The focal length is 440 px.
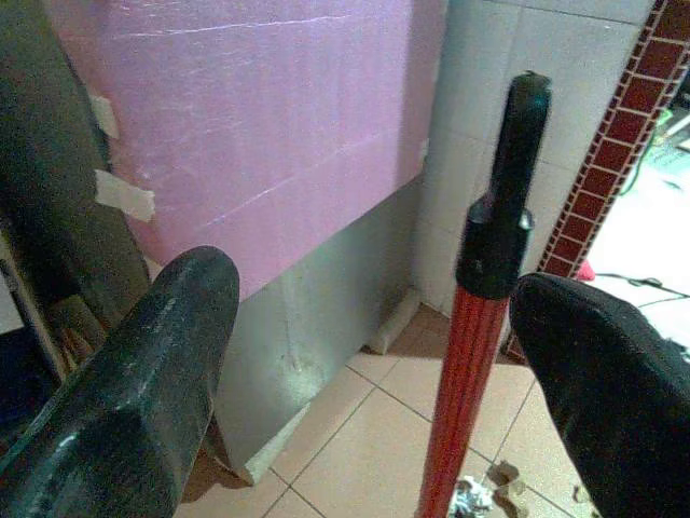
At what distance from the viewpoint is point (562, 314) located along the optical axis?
8.3 cm

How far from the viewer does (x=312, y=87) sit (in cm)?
50.1

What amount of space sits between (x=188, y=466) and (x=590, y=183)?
0.856m

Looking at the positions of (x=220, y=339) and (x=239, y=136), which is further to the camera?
(x=239, y=136)

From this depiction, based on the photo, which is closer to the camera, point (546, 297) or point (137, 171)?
point (546, 297)

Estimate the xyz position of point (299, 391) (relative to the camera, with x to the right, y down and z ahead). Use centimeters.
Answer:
(-9.4, 25.2, 83.2)

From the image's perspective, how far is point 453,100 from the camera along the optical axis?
2.863 feet

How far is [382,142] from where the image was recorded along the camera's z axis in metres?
0.687

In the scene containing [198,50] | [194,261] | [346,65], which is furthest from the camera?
[346,65]

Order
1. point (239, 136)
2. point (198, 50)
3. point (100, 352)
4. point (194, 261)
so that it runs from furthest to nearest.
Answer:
point (239, 136)
point (198, 50)
point (194, 261)
point (100, 352)

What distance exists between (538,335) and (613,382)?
0.022m

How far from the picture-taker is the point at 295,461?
34.13 inches

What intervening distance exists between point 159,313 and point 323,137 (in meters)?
0.513

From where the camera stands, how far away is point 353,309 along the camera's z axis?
879mm

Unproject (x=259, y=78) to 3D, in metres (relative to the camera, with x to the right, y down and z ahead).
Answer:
(-0.089, -0.178, 0.434)

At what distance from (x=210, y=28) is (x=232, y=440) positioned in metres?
0.601

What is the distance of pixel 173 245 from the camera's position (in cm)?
43.2

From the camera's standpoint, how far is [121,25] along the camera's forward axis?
31.4 cm

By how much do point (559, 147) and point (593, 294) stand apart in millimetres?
810

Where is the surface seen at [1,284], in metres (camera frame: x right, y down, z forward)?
(-0.429, 0.032, 0.540)

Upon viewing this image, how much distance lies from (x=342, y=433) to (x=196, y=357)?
2.964 feet

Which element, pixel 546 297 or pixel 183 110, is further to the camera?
pixel 183 110

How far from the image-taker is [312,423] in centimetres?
92.3
